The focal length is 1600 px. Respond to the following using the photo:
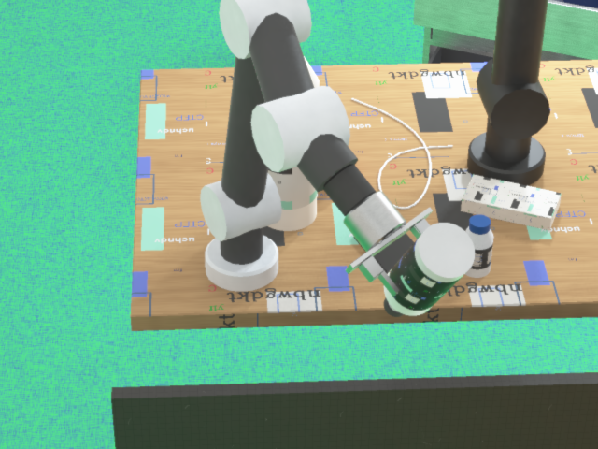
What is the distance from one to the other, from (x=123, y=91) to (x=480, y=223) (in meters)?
2.158

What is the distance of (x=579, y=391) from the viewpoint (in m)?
1.977

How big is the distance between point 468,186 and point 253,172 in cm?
43.1

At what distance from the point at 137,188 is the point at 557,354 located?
1.314 metres

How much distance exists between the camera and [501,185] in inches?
95.93

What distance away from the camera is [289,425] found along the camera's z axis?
1984 millimetres

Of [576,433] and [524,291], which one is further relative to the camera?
[524,291]

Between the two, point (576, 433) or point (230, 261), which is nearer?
point (576, 433)

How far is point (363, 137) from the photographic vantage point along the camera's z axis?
2578mm

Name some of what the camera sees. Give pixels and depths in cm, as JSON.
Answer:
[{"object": "box", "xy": [511, 202], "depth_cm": 240.3}]

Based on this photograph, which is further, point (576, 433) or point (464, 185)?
point (464, 185)

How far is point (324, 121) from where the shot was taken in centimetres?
182.5

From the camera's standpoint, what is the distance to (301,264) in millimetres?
2319

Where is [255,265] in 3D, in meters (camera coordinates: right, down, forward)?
(-0.062, 0.058, 2.260)

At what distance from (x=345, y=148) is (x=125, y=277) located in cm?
187.4

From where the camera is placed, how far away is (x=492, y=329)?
3.507 m

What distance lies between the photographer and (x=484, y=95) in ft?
7.959

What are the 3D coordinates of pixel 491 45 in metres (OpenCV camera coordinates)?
(0.462, -0.430, 3.839)
